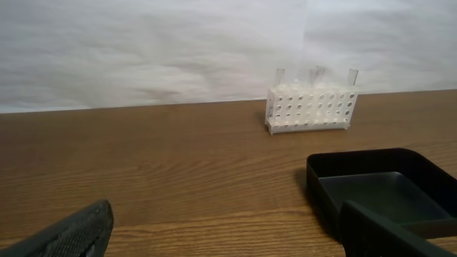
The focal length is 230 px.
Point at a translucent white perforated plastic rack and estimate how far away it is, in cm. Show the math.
Position in the image: (311, 106)
Edge pixels: (267, 102), (356, 97)
Apparent size = sqrt((356 - 267)^2 + (102 - 97)^2) = 89 px
True size: about 18.2 cm
Depth = focal length * true size / apparent size = 230 * 18.2 / 89 = 47.0 cm
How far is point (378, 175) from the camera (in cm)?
37.0
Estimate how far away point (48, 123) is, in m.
0.537
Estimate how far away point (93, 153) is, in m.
0.433
